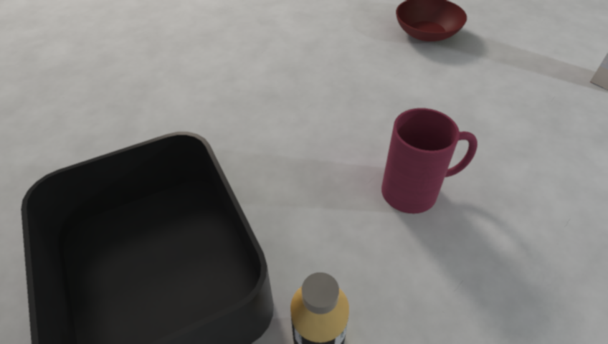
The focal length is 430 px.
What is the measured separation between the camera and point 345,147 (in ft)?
1.969

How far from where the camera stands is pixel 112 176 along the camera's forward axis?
498 millimetres

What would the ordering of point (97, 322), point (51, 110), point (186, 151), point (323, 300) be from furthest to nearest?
point (51, 110), point (186, 151), point (97, 322), point (323, 300)

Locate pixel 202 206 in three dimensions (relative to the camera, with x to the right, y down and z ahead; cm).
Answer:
(-12.7, 4.3, 53.3)

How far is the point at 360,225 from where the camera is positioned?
51.5cm

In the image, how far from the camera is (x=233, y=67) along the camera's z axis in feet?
2.383

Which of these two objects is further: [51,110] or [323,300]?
[51,110]

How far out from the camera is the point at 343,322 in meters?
0.355

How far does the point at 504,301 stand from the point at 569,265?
0.094m

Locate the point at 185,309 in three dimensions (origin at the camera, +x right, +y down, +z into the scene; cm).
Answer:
(-12.4, 14.4, 44.7)

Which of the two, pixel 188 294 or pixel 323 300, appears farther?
pixel 188 294

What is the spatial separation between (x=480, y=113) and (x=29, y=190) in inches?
23.44

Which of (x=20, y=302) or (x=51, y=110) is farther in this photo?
(x=51, y=110)

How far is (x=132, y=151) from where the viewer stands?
1.595 ft

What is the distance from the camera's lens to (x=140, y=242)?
0.500 metres

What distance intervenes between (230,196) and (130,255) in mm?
152

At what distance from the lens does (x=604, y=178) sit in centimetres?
55.6

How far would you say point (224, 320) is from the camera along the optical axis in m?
0.362

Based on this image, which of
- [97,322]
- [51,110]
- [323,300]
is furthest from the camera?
[51,110]

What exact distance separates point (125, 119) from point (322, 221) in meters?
0.347

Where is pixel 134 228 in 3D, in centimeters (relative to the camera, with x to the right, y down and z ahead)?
(-20.4, 6.8, 51.3)

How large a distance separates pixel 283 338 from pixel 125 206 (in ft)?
0.853

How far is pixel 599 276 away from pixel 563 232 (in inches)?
2.35
